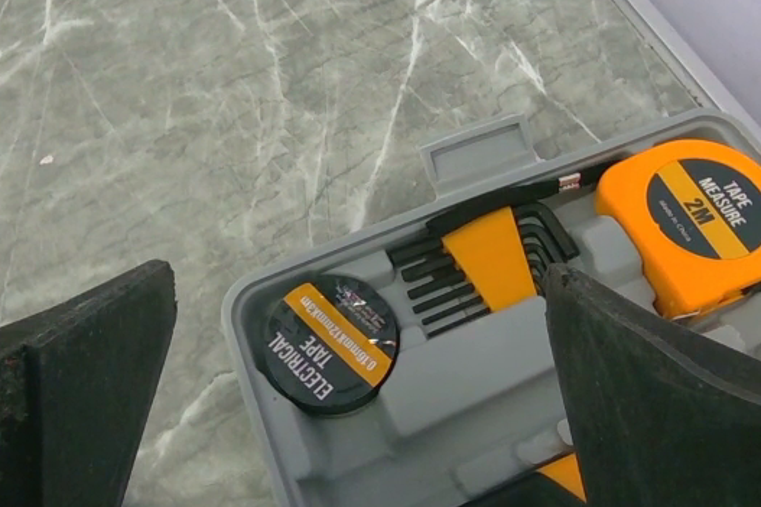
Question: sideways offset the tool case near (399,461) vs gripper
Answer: Right by 1.1 cm

